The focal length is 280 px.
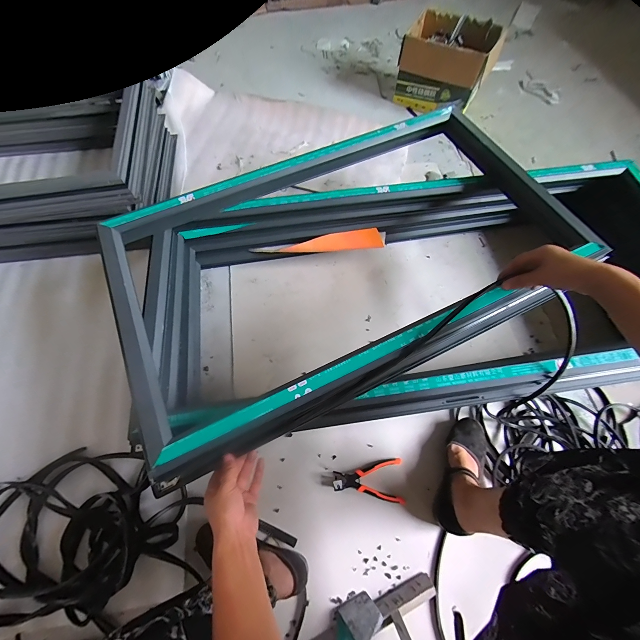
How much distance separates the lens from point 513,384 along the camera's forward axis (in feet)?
1.795

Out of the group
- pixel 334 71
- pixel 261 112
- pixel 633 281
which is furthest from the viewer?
pixel 334 71

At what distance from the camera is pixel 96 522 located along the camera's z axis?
2.102 ft

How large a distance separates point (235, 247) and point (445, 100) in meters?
1.099

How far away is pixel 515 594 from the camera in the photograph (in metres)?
0.352

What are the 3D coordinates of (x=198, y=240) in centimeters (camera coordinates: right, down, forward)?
(-34.5, -22.5, 80.5)

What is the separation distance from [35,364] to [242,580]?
2.906 feet

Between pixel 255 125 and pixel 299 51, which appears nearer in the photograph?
pixel 255 125

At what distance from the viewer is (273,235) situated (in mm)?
842

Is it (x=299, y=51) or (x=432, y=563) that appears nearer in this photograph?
(x=432, y=563)

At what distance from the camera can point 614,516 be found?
0.298 m

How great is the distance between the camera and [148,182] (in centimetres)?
95.1

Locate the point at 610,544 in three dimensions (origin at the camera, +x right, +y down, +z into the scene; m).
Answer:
(0.295, 0.228, 0.288)

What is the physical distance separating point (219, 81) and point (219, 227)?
3.666 feet

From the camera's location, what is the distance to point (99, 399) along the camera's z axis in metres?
0.804

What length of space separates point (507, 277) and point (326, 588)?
29.02 inches

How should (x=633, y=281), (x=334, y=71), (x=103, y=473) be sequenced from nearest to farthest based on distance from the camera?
(x=633, y=281) < (x=103, y=473) < (x=334, y=71)

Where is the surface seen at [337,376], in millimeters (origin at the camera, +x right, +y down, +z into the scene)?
(28, 94, 471)

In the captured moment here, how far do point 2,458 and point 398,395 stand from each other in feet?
3.286

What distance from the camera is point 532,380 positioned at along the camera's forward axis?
1.783ft

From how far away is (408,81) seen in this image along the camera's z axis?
1.209 m

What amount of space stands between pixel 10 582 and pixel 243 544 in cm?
66.6

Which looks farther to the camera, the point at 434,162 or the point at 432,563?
the point at 434,162
